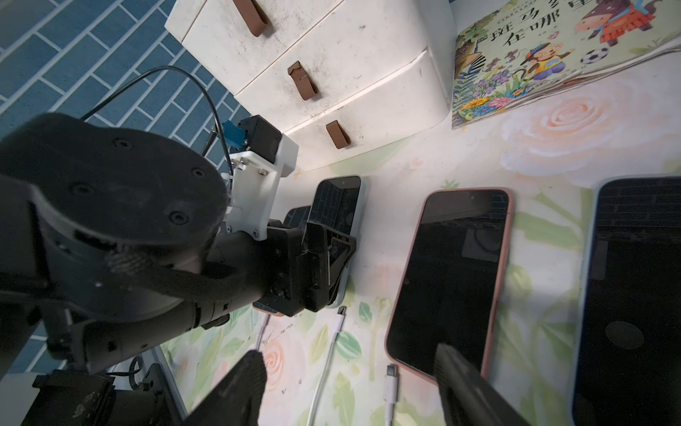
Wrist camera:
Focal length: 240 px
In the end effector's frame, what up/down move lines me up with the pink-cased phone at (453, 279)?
36 millimeters down.
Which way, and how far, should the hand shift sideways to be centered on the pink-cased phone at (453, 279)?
86 millimeters to the right.
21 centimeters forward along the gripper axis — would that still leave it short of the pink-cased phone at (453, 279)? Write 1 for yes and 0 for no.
0
